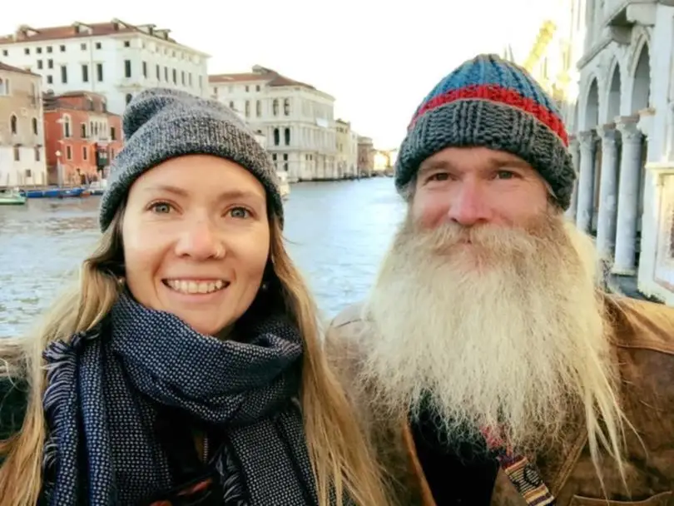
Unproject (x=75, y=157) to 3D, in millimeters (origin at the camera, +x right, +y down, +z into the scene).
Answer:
(-14400, -5243, 38094)

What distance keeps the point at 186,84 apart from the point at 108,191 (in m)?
60.5

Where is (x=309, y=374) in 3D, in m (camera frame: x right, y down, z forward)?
(-0.05, 0.23, 1.33)

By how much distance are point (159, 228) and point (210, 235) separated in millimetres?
88

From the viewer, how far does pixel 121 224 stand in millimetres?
1242

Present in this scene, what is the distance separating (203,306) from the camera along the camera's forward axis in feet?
3.92

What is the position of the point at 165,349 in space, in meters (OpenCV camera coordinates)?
(-0.28, 0.16, 1.12)

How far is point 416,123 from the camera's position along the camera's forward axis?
5.41ft

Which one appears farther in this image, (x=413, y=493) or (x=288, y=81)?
(x=288, y=81)

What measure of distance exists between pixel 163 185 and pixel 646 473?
110cm

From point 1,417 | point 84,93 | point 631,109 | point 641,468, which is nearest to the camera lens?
point 1,417

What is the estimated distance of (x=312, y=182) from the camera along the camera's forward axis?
73375 millimetres

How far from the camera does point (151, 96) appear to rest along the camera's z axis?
4.46 ft

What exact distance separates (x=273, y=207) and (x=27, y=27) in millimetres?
62852

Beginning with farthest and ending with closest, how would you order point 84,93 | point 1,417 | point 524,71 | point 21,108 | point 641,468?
1. point 84,93
2. point 21,108
3. point 524,71
4. point 641,468
5. point 1,417

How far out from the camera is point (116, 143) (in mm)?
41656

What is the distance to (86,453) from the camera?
3.33 feet

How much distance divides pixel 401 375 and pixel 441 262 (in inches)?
10.7

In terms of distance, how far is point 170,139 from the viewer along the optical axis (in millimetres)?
1183

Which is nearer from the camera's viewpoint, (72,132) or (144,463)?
(144,463)

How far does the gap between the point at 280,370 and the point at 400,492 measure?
489 millimetres

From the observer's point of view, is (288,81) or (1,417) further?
(288,81)

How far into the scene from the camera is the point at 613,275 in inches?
324
